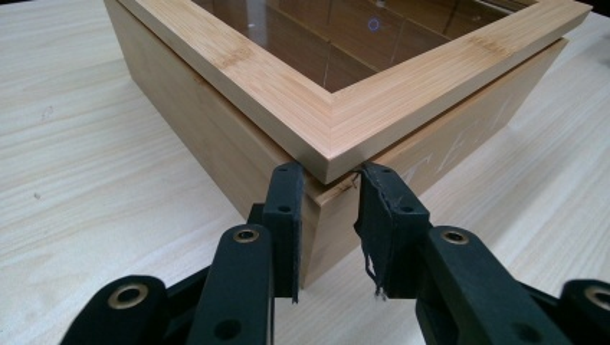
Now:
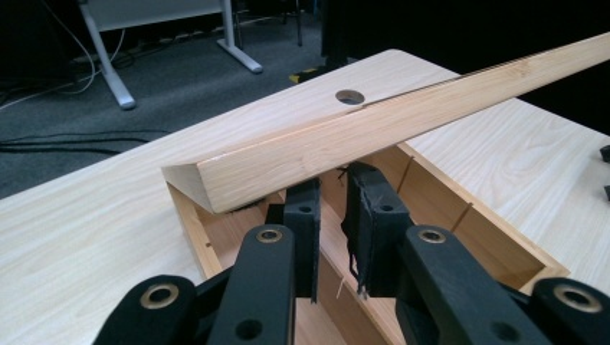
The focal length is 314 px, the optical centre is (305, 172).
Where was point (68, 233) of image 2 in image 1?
[26, 37]
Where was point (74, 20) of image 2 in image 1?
out of view
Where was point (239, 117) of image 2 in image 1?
out of view
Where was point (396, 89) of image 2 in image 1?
out of view
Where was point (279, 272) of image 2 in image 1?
on the gripper
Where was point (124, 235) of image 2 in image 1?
[85, 44]
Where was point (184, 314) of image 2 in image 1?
on the gripper
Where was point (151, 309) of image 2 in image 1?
on the gripper
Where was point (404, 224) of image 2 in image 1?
on the gripper
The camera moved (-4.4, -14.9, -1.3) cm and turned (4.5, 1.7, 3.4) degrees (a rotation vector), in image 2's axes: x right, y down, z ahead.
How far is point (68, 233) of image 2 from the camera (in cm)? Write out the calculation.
Match in image 1: (26, 37)
Lens distortion: small
Corrected for the turn = (26, 37) rotated by (-4.5, -1.7, -3.4) degrees = (10, 79)
Parallax in y = 79 − 233 = -154 px
Pixels from centre = 79 − 172 = -93 px
Depth = (focal length × move down − pixels from centre × move ahead) / parallax = (314 × (-14.9) − (-93) × (-1.3)) / (-154) = (-4678.6 − 120.9) / (-154) = -4799.5 / (-154) = 31.2 cm
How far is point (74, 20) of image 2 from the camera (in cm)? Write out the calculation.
Match in image 1: out of view, so can't triangulate
Depth ≈ 172.5 cm
